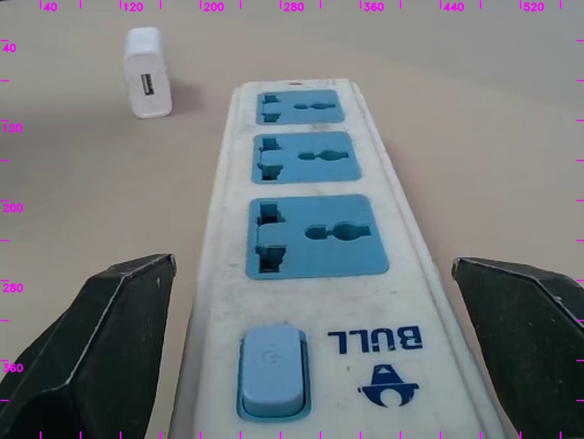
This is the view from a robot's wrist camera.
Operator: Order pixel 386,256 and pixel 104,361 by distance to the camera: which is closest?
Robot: Pixel 104,361
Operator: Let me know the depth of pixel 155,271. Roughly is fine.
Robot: 93 millimeters
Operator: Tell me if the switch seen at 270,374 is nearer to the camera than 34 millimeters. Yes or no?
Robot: No
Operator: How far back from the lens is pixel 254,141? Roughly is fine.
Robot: 155 millimeters
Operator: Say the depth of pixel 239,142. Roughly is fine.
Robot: 156 millimeters
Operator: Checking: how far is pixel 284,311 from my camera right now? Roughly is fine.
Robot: 94 millimeters
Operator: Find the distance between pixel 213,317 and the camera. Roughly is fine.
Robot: 93 millimeters
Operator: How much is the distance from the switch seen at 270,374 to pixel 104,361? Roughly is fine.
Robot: 28 millimeters
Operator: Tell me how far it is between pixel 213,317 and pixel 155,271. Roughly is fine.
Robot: 15 millimeters
